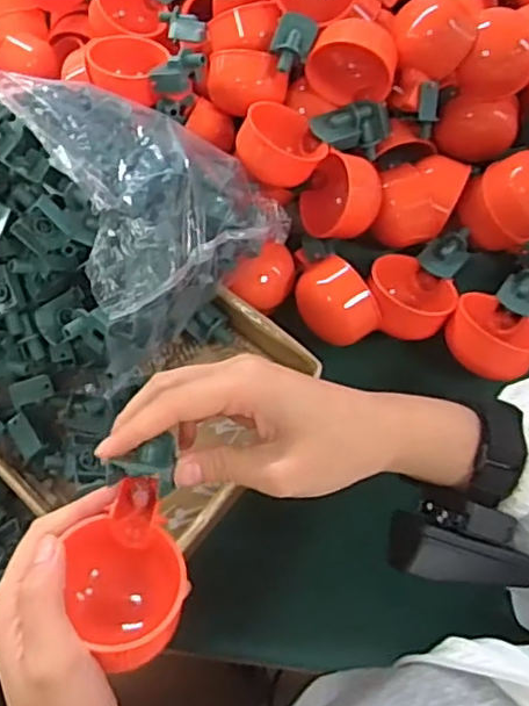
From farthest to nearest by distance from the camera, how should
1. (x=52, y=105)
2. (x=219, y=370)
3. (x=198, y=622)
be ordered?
1. (x=198, y=622)
2. (x=52, y=105)
3. (x=219, y=370)

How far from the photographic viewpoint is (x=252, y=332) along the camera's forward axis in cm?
49.6

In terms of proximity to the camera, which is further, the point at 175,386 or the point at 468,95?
the point at 468,95

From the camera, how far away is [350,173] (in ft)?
1.584

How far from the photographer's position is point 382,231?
52.8 centimetres

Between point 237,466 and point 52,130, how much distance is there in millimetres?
232

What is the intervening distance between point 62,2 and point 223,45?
0.636ft

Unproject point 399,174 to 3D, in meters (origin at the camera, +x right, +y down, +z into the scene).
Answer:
(0.101, -0.135, 0.524)

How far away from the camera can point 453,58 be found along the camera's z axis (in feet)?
1.604

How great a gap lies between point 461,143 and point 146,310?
29.8cm

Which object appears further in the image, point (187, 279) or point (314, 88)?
point (314, 88)

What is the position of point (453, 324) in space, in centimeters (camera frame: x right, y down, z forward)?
(13.0, -2.1, 50.1)

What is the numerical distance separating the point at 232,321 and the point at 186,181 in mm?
117

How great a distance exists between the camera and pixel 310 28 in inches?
18.95

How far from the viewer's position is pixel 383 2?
1.764 ft

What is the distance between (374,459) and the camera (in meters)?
0.347

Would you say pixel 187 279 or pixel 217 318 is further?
pixel 217 318

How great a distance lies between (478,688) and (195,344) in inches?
10.89

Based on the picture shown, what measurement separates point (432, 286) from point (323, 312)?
0.095 metres

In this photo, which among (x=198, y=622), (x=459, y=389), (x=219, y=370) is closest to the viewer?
(x=219, y=370)

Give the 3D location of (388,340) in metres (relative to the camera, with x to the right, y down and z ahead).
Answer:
(0.089, -0.010, 0.522)

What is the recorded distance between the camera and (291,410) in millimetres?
336

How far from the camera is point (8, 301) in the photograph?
1.426 feet
